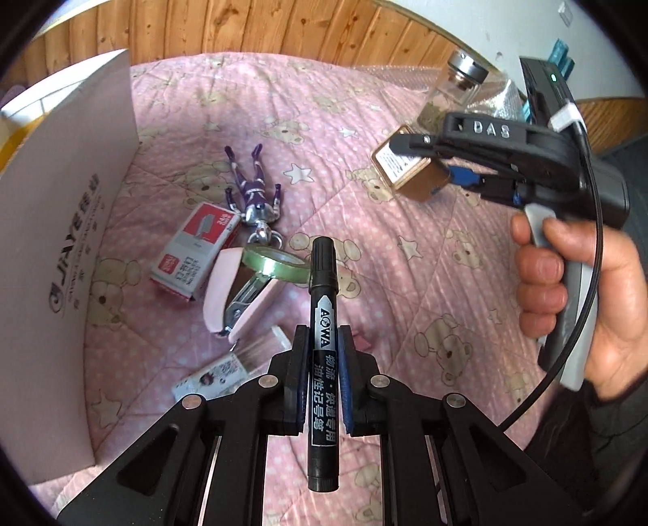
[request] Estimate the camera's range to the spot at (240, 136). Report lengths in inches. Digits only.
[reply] 9.4
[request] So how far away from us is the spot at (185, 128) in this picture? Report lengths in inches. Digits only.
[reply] 8.9
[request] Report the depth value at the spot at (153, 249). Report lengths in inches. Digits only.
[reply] 6.2
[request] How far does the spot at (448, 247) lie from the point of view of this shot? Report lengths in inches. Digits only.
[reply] 9.8
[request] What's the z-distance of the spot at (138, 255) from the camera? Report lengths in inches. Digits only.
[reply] 6.0
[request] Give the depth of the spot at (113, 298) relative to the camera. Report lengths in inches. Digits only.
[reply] 5.2
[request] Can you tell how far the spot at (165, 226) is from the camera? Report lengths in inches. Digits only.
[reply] 6.6
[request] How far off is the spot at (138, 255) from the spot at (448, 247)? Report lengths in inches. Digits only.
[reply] 11.5
